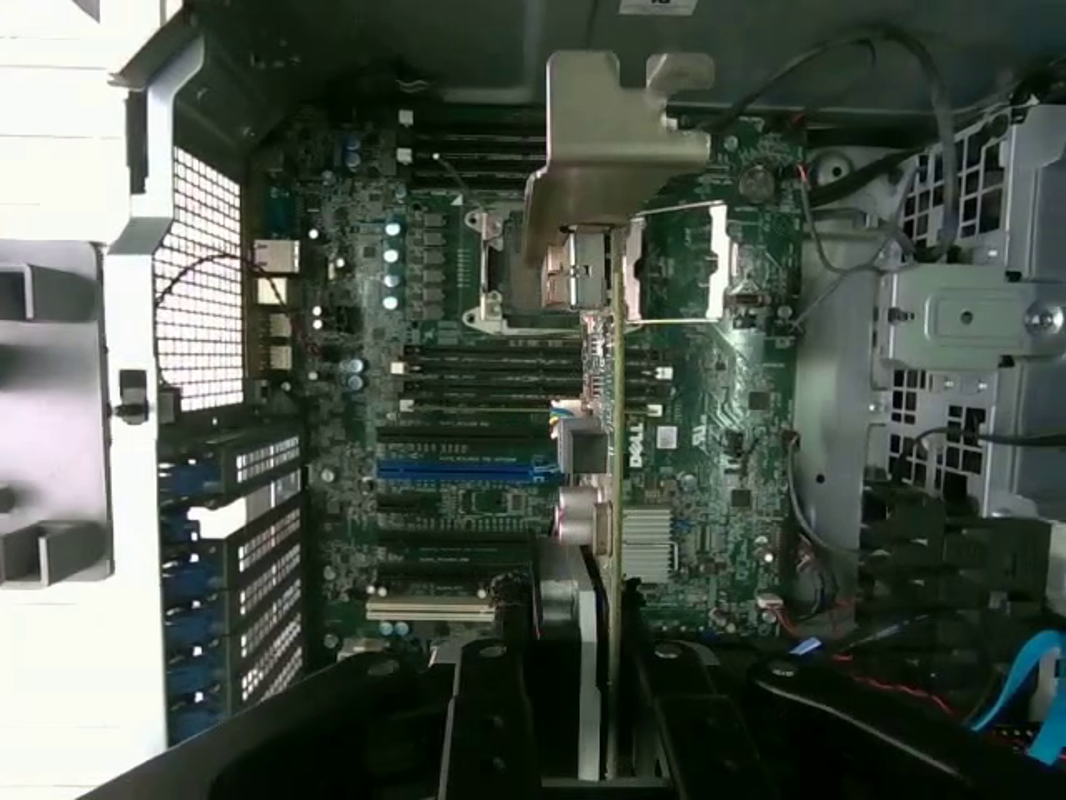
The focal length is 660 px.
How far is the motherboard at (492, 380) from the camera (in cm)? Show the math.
True span ≈ 29.7 cm
Opposite edges: (275, 380), (792, 380)
Span in pixels = 792 - 275 = 517 px
Distance = focal length × true span / span in pixels = 660 × 29.7 / 517 = 37.9 cm
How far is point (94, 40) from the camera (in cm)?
37.9
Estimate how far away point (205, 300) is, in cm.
29.9
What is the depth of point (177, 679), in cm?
26.4
